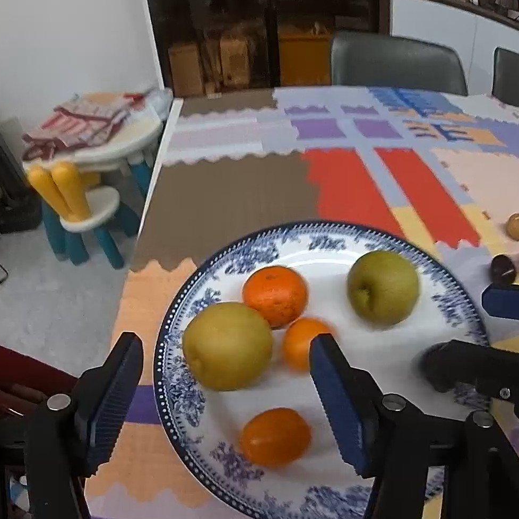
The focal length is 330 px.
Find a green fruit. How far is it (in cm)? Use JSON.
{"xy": [228, 339], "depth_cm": 15.5}
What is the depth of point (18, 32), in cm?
103.8
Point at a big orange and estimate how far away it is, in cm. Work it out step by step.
Location: (275, 291)
Edge pixels: (254, 272), (300, 314)
Apparent size = sqrt((300 - 254)**2 + (314 - 272)**2) = 62 px
True size ~ 3.7 cm
Distance from the camera = focal length * true size / apparent size = 330 * 3.7 / 62 = 19.7 cm
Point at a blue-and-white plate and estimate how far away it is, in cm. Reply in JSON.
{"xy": [313, 494], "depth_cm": 12.3}
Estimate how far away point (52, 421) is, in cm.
6.5
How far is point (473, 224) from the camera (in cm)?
25.0
